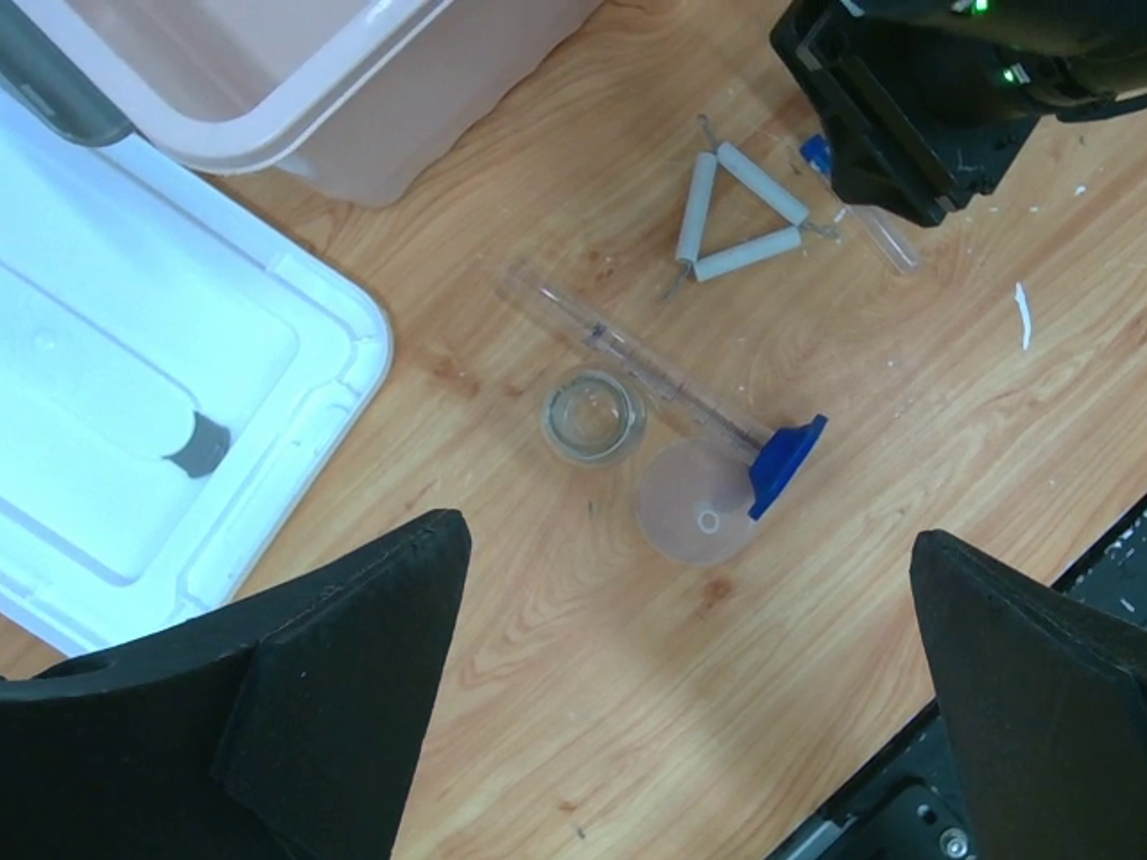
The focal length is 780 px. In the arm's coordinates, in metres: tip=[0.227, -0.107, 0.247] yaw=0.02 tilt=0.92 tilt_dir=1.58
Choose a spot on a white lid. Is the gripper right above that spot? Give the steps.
White lid: at (135, 326)
Going straight down, the gripper lands at: (681, 497)
Gap right in the picture ≈ -0.269 m
Gap up in the picture ≈ 0.077 m
Picture right, in the arm's axes = (cos(yaw), sin(yaw)) = (cos(0.02), sin(0.02)) = (1.000, 0.020)
Picture up, in the arm's axes = (-sin(yaw), cos(yaw)) = (-0.020, 1.000)
Move = gap right × picture right + gap up × picture up = -0.269 × (1.000, 0.020) + 0.077 × (-0.020, 1.000) = (-0.271, 0.072) m
Target = tip + move = (0.227, -0.107) + (-0.271, 0.072) = (-0.044, -0.035) m
Distance to move = √((-0.271)² + 0.072²) = 0.280 m
Lined up (within 0.02 m)? 0.280 ≥ 0.02, so no
